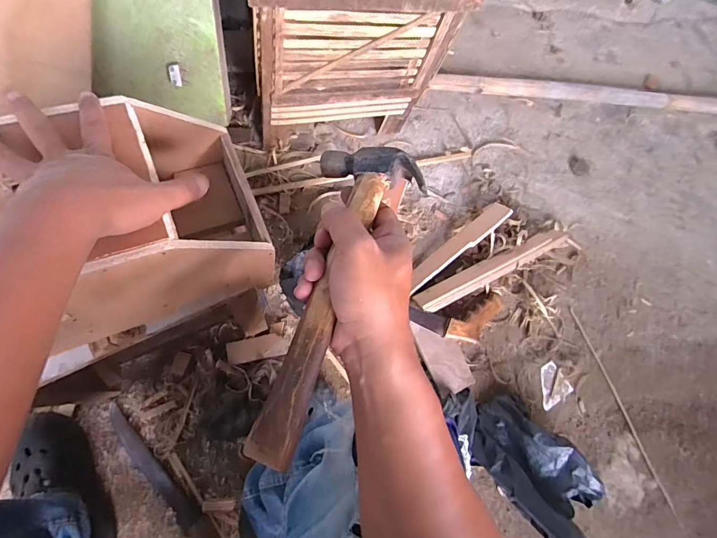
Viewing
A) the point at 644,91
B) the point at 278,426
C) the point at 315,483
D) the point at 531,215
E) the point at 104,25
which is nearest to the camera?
the point at 278,426

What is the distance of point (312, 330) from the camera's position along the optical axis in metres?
0.28

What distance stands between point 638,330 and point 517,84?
64.3cm

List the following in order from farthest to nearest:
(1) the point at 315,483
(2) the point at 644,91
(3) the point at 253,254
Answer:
1. (2) the point at 644,91
2. (3) the point at 253,254
3. (1) the point at 315,483

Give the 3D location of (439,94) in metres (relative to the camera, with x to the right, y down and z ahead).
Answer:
(0.197, -0.432, 1.008)

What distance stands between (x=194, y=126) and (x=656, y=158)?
3.542 feet

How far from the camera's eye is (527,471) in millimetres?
732

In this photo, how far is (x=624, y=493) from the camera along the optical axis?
0.82m

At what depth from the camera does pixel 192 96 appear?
0.77 m

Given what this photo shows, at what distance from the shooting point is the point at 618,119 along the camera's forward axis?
1041mm

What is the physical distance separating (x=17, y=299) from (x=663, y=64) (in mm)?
1458

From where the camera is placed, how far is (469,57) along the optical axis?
3.460 feet

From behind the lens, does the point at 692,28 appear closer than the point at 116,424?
No

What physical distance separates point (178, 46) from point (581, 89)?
3.042ft

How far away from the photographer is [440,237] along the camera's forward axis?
893mm

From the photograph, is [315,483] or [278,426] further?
[315,483]

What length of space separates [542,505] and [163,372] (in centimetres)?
69.5

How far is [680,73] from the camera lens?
1.11 meters

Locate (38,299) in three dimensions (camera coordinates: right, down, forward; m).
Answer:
(-0.175, 0.017, 0.210)

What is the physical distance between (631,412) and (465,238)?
1.603 ft

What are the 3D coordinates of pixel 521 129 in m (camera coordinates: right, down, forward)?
(0.401, -0.344, 1.020)

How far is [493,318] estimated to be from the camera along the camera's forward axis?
0.86m
